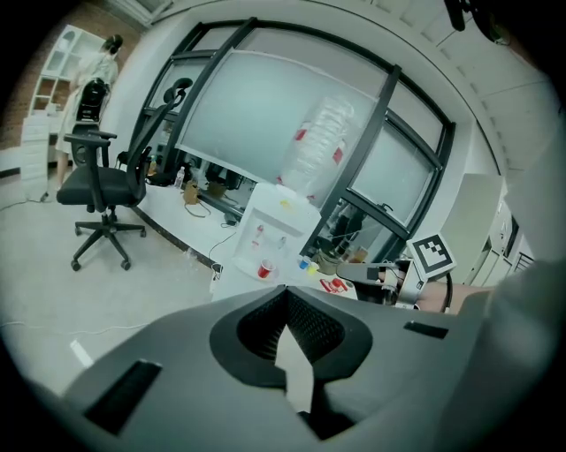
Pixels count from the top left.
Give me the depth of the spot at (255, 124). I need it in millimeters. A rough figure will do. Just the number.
1035
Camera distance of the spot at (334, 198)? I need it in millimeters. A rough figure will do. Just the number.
1065
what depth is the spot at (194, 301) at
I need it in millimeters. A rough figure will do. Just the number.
729
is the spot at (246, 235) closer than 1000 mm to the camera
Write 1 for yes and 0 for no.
1
